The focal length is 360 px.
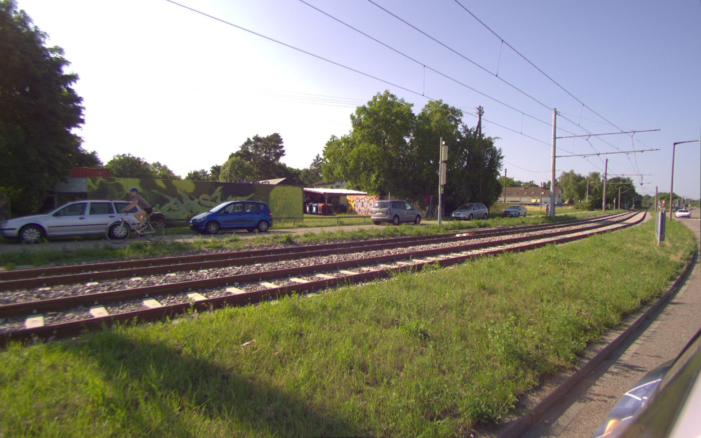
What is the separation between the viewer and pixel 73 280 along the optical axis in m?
6.41

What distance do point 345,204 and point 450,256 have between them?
41.4 m

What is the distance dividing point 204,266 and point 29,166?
2545cm

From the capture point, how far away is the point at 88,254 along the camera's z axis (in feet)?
28.8

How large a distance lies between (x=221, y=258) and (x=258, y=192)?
754 inches

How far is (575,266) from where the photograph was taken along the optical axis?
23.9ft

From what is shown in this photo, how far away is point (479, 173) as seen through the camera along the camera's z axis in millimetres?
39492

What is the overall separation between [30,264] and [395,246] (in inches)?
377

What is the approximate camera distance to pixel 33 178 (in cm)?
2383

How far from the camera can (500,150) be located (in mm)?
40589

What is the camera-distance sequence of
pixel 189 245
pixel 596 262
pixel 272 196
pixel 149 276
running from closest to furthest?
pixel 149 276 < pixel 596 262 < pixel 189 245 < pixel 272 196

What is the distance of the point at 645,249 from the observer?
10.5 m

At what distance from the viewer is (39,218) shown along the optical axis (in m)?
12.3

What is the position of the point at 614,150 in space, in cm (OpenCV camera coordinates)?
(2290, -526, 3086)

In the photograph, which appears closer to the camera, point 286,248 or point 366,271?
point 366,271

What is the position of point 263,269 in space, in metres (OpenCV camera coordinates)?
(-1.75, 1.12, 7.64)

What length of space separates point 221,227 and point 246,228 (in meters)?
1.27

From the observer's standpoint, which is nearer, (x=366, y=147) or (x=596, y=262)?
(x=596, y=262)

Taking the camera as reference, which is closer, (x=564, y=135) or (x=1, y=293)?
(x=1, y=293)

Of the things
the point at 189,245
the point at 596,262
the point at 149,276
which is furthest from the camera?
the point at 189,245

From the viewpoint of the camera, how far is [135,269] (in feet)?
22.9

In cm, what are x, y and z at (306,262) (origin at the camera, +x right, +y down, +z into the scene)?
(-92, 108, 842)

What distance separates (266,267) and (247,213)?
9.91 metres
